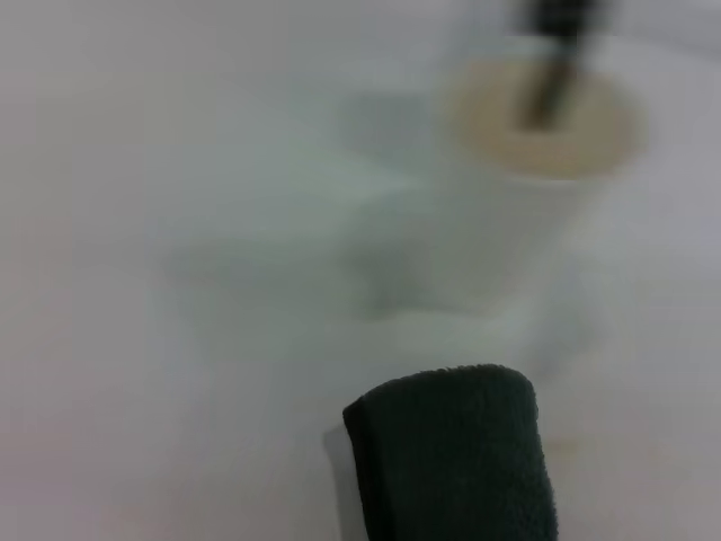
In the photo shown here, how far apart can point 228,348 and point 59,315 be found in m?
0.066

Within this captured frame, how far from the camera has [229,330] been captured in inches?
10.43

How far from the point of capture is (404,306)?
10.96 inches

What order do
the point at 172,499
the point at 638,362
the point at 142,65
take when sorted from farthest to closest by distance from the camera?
the point at 142,65, the point at 638,362, the point at 172,499

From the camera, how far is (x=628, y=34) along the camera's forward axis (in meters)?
0.420

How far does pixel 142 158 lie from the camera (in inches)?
12.72

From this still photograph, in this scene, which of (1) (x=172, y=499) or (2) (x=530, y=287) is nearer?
(1) (x=172, y=499)

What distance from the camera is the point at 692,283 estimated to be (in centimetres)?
29.7

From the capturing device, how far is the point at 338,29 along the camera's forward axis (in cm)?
40.3

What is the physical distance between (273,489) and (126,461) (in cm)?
5.0

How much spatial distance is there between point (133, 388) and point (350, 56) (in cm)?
22.8

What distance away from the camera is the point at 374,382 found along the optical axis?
255 millimetres

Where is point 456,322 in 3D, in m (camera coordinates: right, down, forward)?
(0.042, 0.020, 0.275)

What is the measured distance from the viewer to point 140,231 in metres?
0.294

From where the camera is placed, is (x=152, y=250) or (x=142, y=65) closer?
(x=152, y=250)

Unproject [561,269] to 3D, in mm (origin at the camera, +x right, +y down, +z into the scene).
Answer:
(90, -2, 297)
